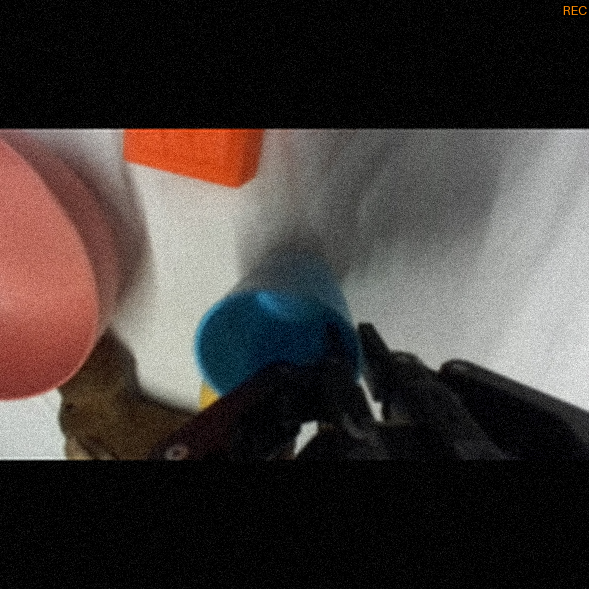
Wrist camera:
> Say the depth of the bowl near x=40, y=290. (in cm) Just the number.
23.5
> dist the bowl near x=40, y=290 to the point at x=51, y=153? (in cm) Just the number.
11.6
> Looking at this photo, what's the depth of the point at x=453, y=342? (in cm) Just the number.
23.1
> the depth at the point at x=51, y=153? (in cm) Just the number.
16.6
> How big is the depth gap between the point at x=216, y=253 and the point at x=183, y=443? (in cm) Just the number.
13.4
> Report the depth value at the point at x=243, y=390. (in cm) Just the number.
10.2
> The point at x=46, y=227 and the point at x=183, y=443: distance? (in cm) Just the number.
21.3
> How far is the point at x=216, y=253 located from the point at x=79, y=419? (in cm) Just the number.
15.2
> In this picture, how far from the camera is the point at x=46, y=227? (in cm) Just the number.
21.6
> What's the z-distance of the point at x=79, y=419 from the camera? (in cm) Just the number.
22.4
